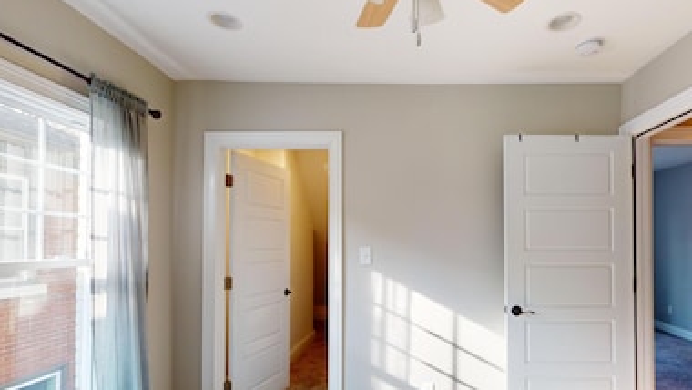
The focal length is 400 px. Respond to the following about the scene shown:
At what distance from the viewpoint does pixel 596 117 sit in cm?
255

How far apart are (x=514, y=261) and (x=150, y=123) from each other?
243 cm

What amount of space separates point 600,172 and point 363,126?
1554 mm

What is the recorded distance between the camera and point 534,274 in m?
2.30

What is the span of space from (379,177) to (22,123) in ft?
5.88

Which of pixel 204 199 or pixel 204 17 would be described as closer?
pixel 204 17

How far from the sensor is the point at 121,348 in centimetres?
216

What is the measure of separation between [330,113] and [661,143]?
2.31 m

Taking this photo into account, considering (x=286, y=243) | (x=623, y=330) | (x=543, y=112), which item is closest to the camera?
(x=623, y=330)

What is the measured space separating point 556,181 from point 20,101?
271cm

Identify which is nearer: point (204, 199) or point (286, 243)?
point (204, 199)

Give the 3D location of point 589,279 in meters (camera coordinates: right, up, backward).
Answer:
(1.53, -0.53, -2.25)

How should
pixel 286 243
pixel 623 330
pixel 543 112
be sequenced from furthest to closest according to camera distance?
pixel 286 243 > pixel 543 112 > pixel 623 330

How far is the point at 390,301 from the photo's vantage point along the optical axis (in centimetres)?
262

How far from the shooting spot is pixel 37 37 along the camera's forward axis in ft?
6.53

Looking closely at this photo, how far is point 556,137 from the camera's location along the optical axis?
237 centimetres

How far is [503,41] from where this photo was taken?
2198mm

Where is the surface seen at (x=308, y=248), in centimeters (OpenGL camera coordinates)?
(-42, -74, -527)

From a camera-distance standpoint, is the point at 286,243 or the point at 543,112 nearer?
the point at 543,112

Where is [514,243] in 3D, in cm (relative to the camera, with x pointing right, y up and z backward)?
(106, -31, -233)

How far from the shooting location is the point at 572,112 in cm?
258

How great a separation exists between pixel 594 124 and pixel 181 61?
106 inches

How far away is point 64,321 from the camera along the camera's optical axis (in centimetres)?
215
